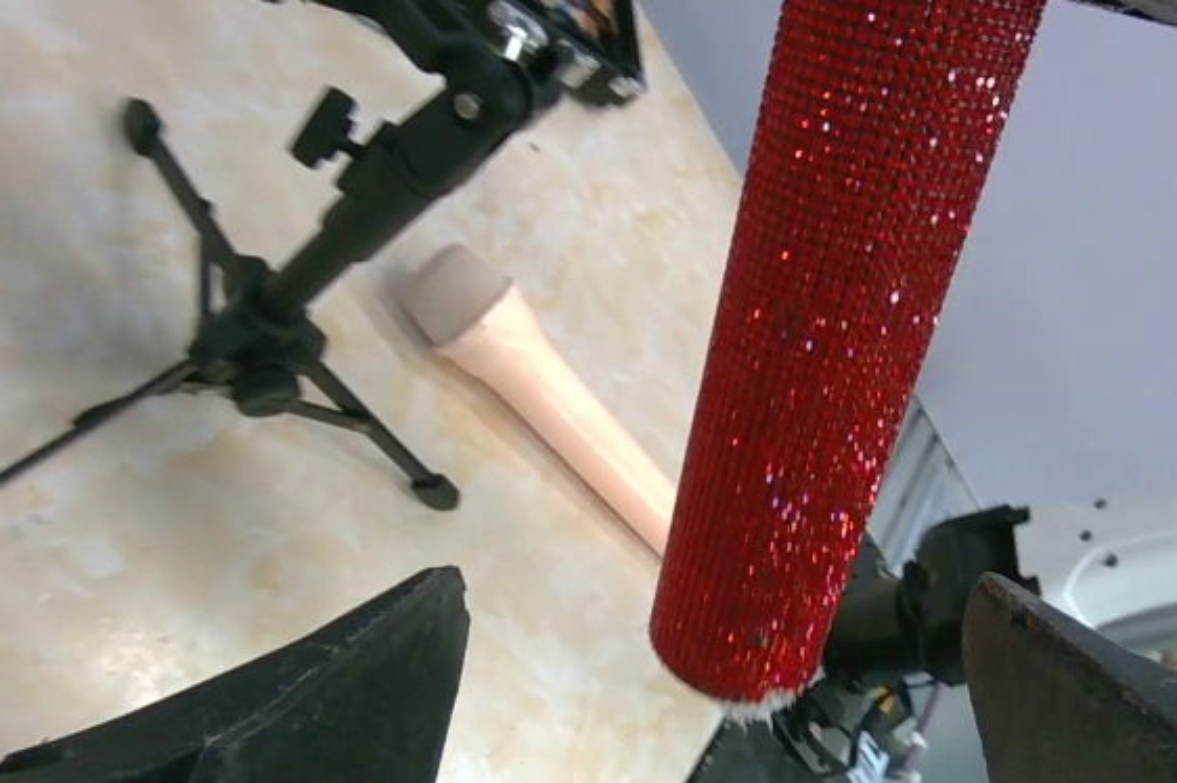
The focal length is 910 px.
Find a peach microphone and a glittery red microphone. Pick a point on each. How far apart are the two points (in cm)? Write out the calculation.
Peach microphone: pixel (465, 306), depth ≈ 40.5 cm
Glittery red microphone: pixel (903, 49), depth ≈ 12.6 cm
Difference across the image ≈ 13.6 cm
Depth difference = 40.5 − 12.6 = 27.9 cm
Straight-line distance = √(difference across the image² + depth difference²) = √(13.6² + 27.9²) = 31.0 cm
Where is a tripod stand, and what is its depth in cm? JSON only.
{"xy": [256, 348], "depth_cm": 29.4}
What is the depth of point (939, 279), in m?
0.147
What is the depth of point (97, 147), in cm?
33.8
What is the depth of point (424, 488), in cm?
38.8
